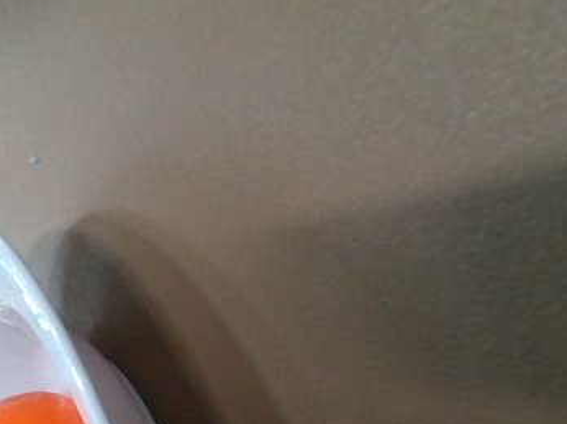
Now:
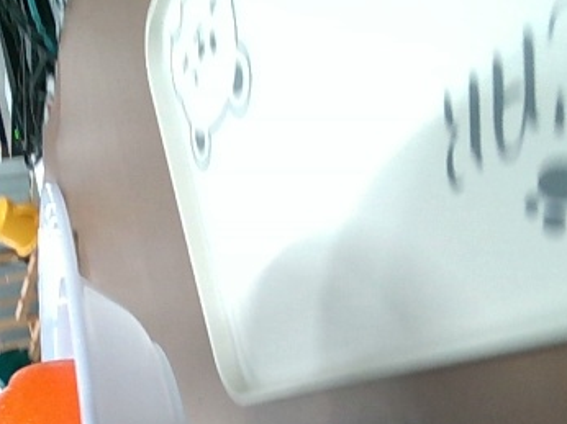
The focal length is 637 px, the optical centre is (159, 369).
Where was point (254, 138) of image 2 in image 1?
out of view
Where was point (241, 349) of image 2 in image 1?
out of view
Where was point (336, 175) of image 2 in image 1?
out of view
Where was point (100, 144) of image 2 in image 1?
out of view
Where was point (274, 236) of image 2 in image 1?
out of view
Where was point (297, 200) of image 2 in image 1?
out of view
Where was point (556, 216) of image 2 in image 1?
out of view
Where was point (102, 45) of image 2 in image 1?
out of view
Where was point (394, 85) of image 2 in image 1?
out of view
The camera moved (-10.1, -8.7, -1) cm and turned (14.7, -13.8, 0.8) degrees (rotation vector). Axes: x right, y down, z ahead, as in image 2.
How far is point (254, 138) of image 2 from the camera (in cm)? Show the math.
Match in image 1: out of view, so can't triangulate
Estimated depth ~ 33.7 cm
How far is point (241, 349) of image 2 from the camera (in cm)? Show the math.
Match in image 1: out of view, so can't triangulate
Estimated depth ~ 40.4 cm
